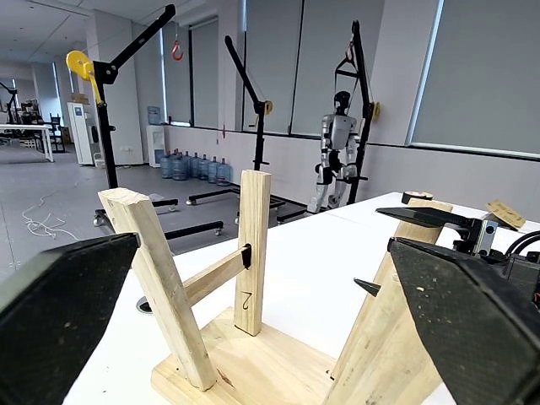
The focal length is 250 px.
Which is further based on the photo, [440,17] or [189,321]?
[440,17]

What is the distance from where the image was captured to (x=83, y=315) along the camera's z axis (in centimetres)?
6.9

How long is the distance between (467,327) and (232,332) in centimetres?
33.1

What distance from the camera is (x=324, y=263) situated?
0.577m

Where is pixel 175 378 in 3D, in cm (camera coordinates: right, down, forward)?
(-10.1, 16.9, 27.6)

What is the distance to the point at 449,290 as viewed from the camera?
0.067 meters

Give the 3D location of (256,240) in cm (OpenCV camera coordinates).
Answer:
(-1.6, 2.3, 30.5)

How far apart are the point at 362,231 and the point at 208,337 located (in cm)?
58.4

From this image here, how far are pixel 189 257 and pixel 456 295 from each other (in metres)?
0.541

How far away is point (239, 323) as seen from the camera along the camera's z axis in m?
0.348

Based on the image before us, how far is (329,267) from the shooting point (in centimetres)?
55.9

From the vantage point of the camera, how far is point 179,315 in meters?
0.208

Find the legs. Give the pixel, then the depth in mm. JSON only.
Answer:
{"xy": [251, 252], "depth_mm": 311}

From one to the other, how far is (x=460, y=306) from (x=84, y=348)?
98 millimetres

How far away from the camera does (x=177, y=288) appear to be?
20.0 centimetres

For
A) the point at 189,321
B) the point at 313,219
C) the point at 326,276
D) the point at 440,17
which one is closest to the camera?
the point at 189,321

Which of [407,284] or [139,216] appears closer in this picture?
[407,284]

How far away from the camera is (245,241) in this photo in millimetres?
313
